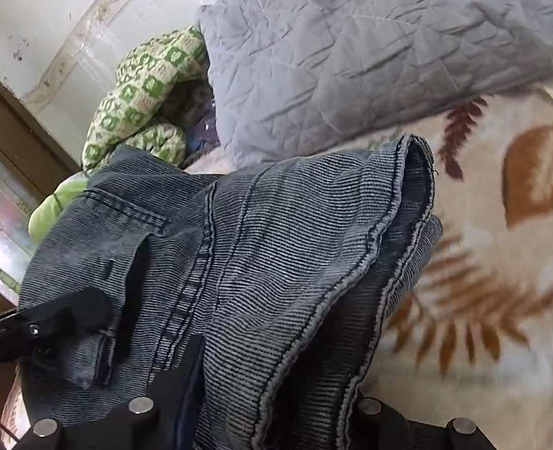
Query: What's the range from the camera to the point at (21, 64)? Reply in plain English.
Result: The point at (21, 64) lies at roughly 0.888 m from the camera.
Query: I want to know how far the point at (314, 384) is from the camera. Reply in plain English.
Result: The range from the camera to the point at (314, 384) is 0.078 m.
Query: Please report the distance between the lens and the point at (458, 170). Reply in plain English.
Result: In camera coordinates, the point at (458, 170) has a depth of 0.287 m.
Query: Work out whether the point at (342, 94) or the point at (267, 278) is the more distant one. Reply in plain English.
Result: As for the point at (342, 94) and the point at (267, 278), the farther away is the point at (342, 94).
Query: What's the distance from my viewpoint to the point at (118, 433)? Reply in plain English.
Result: From the lens, the point at (118, 433) is about 0.055 m away.
